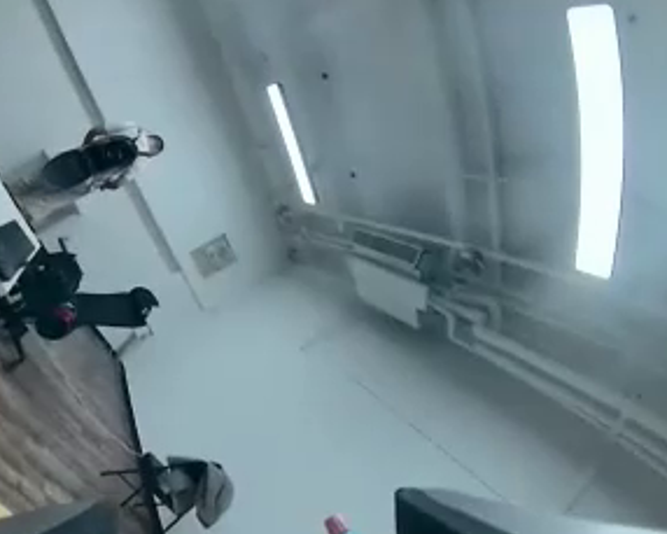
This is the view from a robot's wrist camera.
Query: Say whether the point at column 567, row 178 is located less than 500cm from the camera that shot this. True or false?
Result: true
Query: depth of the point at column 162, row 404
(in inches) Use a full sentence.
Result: The depth of the point at column 162, row 404 is 146.0in.
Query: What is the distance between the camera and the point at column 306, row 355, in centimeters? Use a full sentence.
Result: The camera sees the point at column 306, row 355 at a depth of 398.5cm.
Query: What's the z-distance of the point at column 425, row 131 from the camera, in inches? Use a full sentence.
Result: The range from the camera to the point at column 425, row 131 is 129.8in.
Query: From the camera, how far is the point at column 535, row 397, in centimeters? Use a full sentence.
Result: The z-distance from the camera to the point at column 535, row 397 is 283.1cm.
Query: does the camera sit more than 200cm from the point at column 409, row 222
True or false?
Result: true
